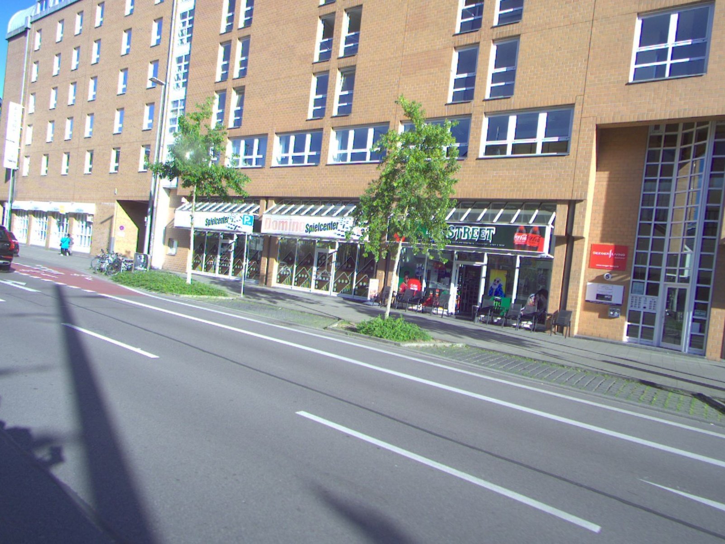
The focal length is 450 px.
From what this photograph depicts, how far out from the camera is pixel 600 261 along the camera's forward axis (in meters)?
15.9

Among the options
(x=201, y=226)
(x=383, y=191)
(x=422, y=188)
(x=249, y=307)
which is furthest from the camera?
(x=201, y=226)

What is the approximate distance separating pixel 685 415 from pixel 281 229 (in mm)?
18704

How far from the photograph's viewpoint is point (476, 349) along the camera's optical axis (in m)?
12.0

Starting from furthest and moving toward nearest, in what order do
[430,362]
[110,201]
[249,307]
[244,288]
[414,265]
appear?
1. [110,201]
2. [244,288]
3. [414,265]
4. [249,307]
5. [430,362]

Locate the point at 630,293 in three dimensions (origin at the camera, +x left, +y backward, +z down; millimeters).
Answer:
(-9572, -15448, 754)

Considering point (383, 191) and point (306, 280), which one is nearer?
point (383, 191)

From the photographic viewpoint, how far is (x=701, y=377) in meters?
10.5

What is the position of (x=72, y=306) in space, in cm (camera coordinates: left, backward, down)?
(703, -1125, 82)

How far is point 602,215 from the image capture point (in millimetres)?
15969

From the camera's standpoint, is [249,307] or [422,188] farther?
[249,307]

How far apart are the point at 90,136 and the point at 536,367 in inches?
1512

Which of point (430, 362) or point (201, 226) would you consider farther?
point (201, 226)

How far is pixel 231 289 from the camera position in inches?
857

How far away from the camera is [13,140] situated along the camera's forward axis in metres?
43.1

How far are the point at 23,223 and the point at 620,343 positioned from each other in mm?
49274

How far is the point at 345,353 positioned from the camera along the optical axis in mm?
9436

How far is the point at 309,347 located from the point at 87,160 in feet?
115

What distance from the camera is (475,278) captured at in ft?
80.5

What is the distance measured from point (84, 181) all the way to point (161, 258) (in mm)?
11436

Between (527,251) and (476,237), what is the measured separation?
2.01 metres

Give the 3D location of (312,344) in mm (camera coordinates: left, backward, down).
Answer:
(1103, -10076, 1577)

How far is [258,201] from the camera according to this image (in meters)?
25.9
